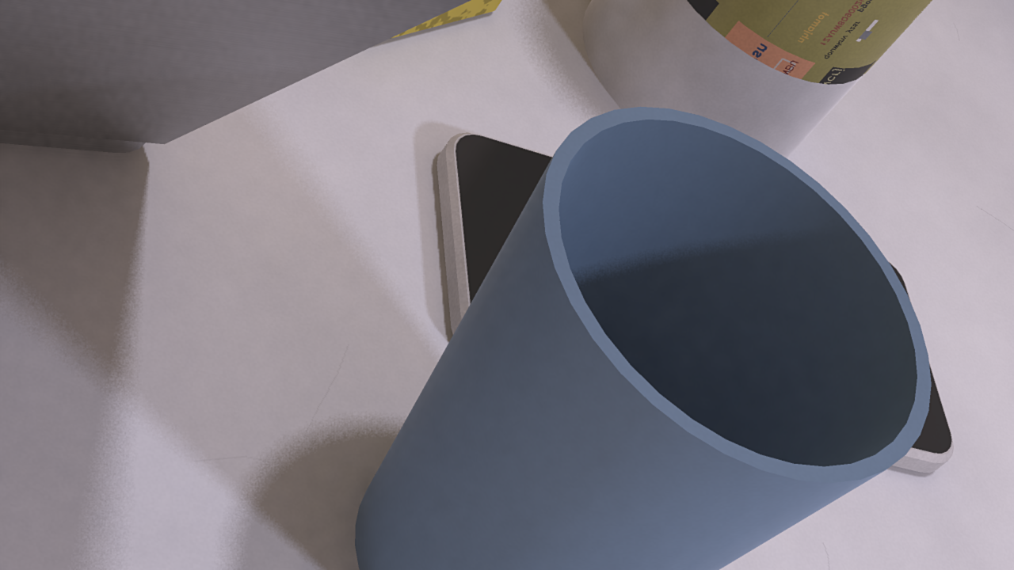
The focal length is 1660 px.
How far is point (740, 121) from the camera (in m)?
0.464
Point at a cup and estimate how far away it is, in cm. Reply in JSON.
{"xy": [695, 317], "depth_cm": 33.2}
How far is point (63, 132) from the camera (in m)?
0.355
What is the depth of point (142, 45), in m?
0.286
